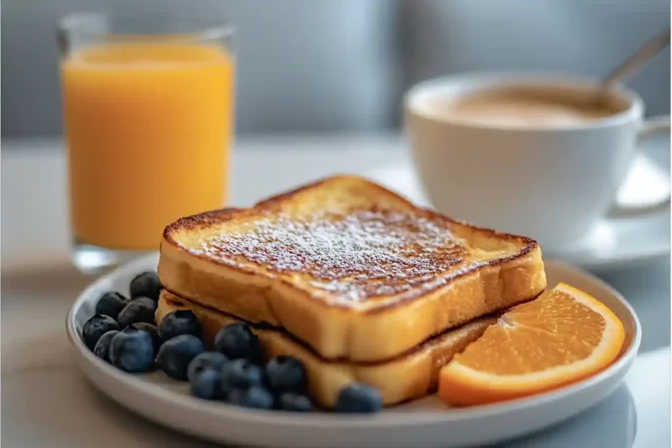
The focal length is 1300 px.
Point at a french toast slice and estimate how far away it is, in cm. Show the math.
Location: (348, 267)
Opposite edges: (161, 256), (545, 280)
Apparent size = √((545 − 161)² + (280 − 256)²) = 385 px
Real size ≈ 14.2 cm
Depth = focal length × real size ÷ apparent size = 1300 × 14.2 ÷ 385 = 47.9 cm
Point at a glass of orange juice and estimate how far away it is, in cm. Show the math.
Location: (142, 128)
Opposite edges: (122, 259), (159, 20)
Apparent size = √((159 − 122)² + (259 − 20)²) = 242 px
Real size ≈ 11.5 cm
Depth = focal length × real size ÷ apparent size = 1300 × 11.5 ÷ 242 = 61.8 cm
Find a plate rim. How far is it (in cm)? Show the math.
Location: (344, 418)
Opposite edges: (78, 353), (626, 365)
Apparent size = √((626 − 78)² + (365 − 353)²) = 548 px
Real size ≈ 17.7 cm
Depth = focal length × real size ÷ apparent size = 1300 × 17.7 ÷ 548 = 42.0 cm
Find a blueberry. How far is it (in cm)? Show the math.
Location: (132, 351)
Opposite edges: (115, 334), (149, 368)
Apparent size = √((149 − 115)² + (368 − 334)²) = 48 px
Real size ≈ 1.7 cm
Depth = focal length × real size ÷ apparent size = 1300 × 1.7 ÷ 48 = 46.0 cm
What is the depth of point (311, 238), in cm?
51.0
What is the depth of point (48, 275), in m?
0.602
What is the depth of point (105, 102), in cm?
60.2
